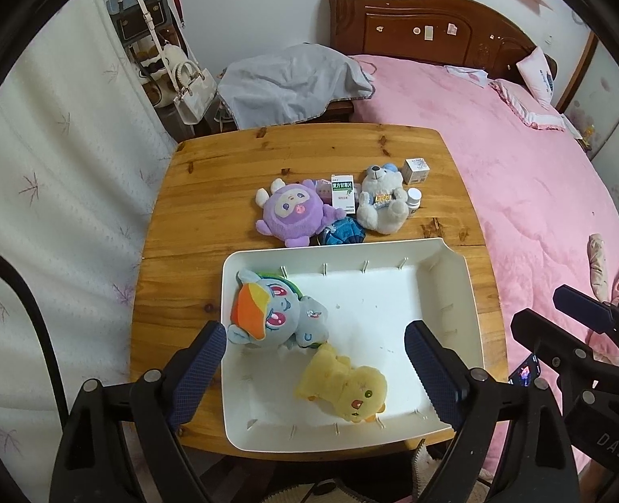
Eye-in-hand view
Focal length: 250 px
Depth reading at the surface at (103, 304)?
~37.9 cm.
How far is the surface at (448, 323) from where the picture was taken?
~30.7 cm.
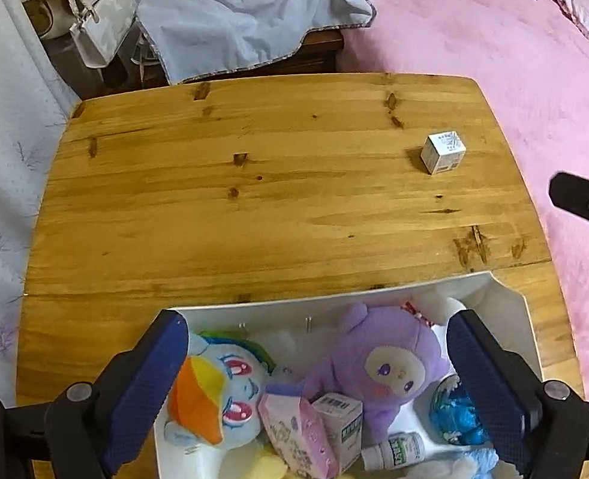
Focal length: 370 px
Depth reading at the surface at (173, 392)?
~25.6 cm.
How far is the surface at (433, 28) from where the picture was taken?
~73.4 cm.
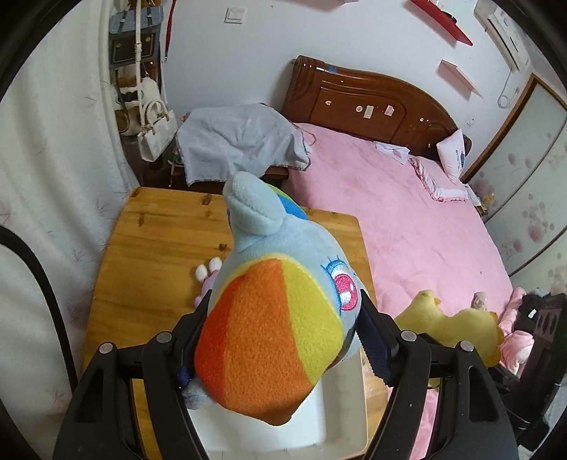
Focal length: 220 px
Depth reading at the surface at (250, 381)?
~6.2 cm.
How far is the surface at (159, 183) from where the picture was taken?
~105.0 cm.
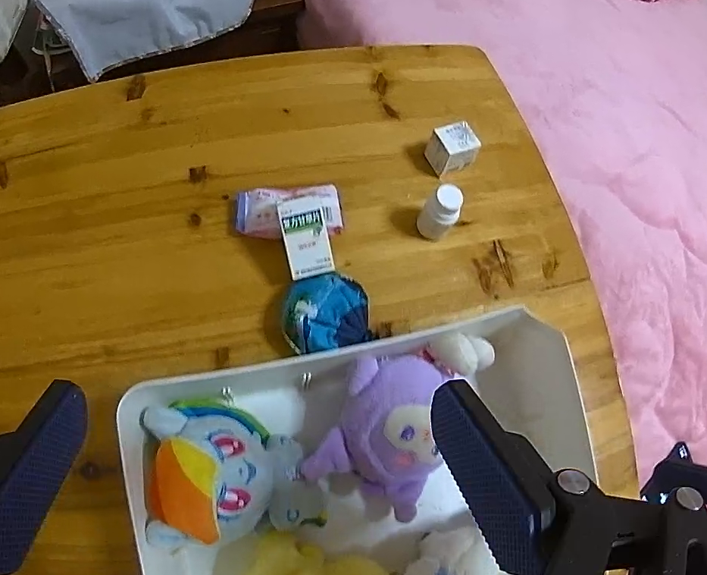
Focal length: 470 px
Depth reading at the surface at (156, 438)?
~28.1 cm.
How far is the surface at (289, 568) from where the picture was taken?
~26.9 cm.
